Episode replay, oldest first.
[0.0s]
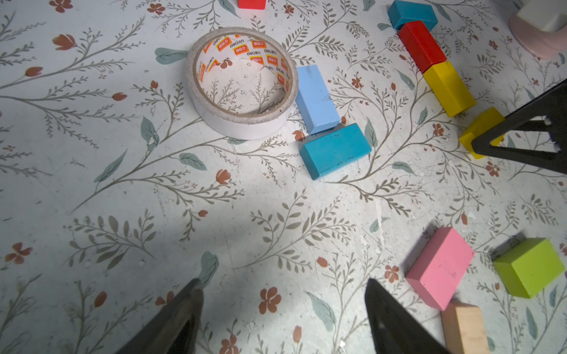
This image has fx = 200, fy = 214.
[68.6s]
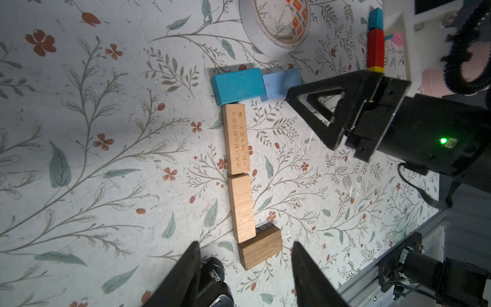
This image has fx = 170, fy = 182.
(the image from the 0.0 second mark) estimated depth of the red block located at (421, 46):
24.0cm
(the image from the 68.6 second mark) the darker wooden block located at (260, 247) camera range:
21.8cm
